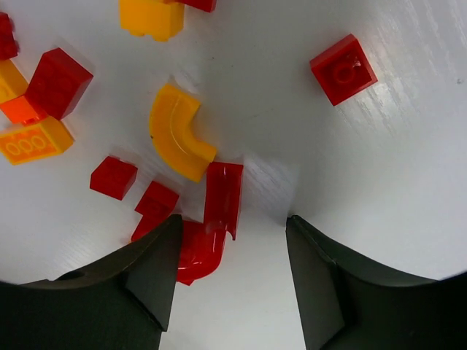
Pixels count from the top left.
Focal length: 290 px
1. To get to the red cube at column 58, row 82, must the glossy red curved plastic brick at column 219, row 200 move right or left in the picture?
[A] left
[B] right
[A]
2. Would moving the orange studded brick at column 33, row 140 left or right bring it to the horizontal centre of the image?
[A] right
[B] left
[A]
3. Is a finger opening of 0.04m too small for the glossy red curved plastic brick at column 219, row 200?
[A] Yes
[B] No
[B]
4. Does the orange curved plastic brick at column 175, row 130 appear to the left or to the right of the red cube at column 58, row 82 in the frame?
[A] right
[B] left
[A]
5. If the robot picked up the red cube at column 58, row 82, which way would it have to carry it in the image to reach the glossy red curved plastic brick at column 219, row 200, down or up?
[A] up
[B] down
[B]
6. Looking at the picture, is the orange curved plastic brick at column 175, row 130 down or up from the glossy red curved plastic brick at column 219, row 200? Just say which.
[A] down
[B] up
[B]
